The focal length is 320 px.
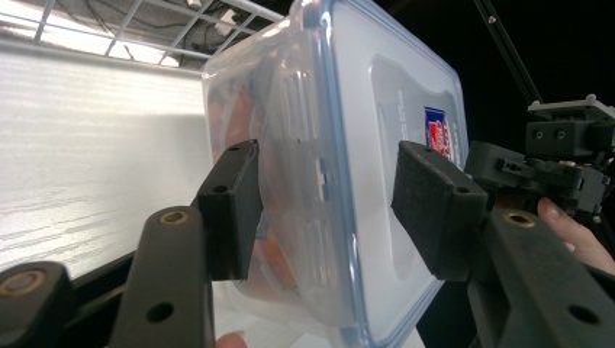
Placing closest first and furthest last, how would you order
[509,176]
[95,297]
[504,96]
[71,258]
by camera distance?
[95,297] < [509,176] < [71,258] < [504,96]

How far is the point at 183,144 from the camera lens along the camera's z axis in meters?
0.364

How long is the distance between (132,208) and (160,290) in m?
0.291

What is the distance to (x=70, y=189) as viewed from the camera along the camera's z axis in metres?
0.273

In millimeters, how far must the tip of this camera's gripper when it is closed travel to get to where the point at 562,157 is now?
246

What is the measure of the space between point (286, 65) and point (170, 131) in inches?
11.42

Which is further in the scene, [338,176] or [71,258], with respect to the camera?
[71,258]

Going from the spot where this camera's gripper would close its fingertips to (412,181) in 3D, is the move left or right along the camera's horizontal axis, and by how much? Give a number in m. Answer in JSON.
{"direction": "right", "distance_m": 0.023}

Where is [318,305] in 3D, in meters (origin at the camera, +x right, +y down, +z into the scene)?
(0.005, 0.049, 0.116)

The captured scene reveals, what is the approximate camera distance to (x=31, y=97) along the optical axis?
0.881 feet

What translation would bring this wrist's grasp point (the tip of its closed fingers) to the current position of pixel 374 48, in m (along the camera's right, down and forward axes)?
(0.023, -0.068, 0.040)

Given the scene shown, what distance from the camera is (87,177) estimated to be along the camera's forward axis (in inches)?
11.26

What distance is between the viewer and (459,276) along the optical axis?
84mm

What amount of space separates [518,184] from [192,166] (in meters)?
0.321

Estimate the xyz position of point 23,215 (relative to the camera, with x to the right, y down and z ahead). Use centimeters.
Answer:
(-22.1, 3.3, 24.4)

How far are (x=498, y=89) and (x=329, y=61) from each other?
1075 millimetres

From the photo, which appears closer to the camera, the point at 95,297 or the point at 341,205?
the point at 95,297

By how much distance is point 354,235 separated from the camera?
10.0 cm

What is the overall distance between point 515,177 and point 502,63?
935mm

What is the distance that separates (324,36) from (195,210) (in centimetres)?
6.4

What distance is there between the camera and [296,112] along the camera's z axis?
0.332 ft

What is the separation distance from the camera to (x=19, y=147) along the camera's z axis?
255mm

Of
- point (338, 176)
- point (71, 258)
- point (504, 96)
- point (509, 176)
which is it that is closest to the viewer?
point (338, 176)

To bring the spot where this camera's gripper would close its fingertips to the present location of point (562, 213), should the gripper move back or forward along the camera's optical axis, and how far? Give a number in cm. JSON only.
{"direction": "forward", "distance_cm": 11.5}

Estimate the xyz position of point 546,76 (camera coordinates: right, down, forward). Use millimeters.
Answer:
(697, -283, 903)

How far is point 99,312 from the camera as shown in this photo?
6.2 cm

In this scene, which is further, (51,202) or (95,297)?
(51,202)
